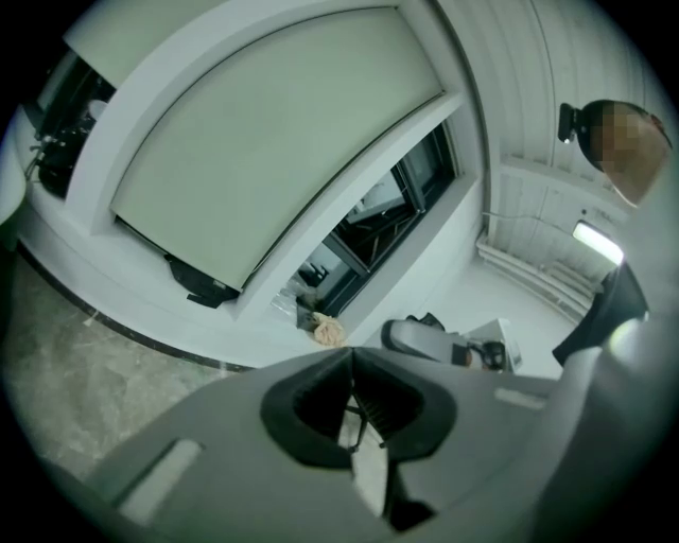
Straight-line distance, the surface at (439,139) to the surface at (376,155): 106.3 centimeters.
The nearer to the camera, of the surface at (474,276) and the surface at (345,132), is the surface at (345,132).
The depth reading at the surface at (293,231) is 70.8 centimeters.
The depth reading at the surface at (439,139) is 108.8 centimeters.
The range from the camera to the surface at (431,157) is 129.7 centimeters.
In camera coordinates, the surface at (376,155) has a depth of 64.9 centimeters.
